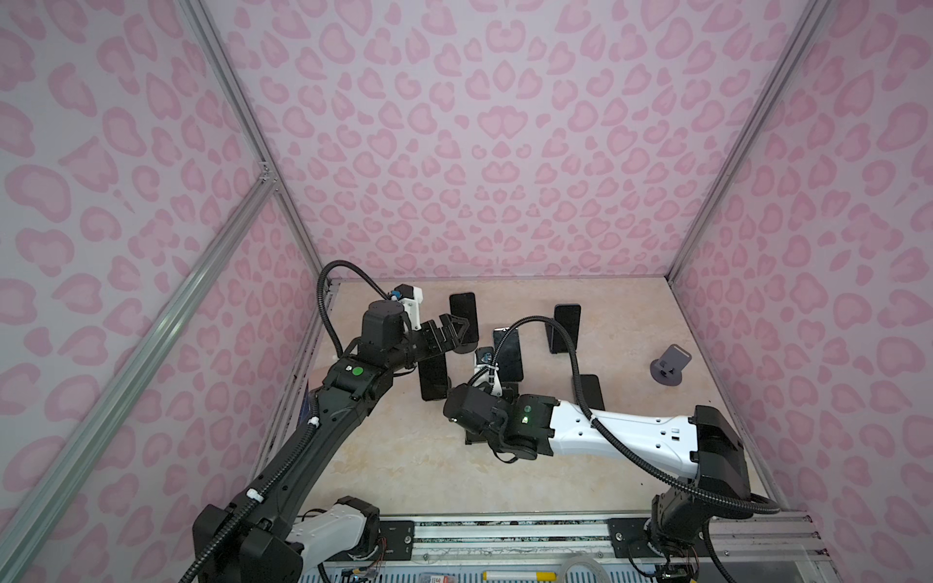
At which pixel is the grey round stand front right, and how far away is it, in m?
(667, 370), 0.957 m
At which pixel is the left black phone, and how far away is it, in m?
(433, 374), 0.909 m
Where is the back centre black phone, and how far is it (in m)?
(463, 304), 0.972 m
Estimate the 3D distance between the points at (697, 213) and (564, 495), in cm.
87.9
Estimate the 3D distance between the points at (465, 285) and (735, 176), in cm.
81.1
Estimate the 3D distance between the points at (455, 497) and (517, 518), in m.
0.142
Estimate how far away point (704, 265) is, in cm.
112.1
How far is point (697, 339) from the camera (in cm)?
112.9
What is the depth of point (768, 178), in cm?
87.0
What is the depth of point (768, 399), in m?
0.888
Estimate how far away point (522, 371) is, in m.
0.961
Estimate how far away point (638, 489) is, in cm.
81.8
